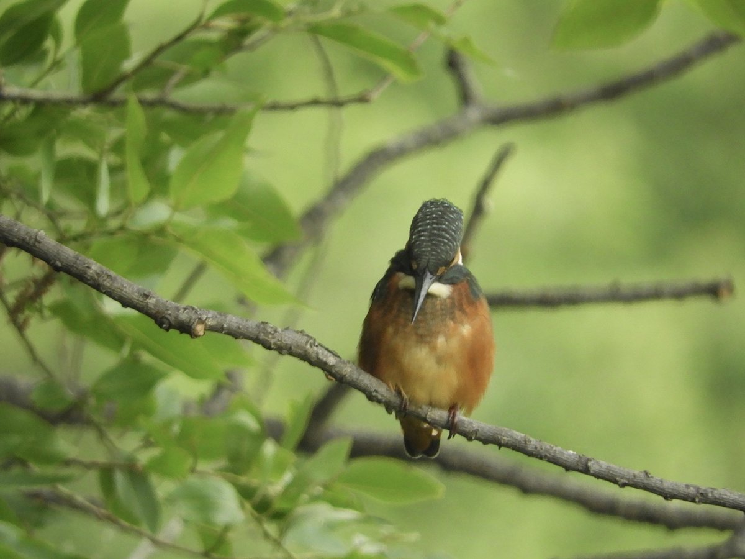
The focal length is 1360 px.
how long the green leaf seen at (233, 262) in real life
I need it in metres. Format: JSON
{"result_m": 0.06}
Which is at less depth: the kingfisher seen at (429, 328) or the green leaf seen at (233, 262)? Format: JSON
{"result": "green leaf"}
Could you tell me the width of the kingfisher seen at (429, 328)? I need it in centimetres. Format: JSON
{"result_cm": 6}
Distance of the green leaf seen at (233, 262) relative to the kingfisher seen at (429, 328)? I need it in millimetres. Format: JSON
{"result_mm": 129}
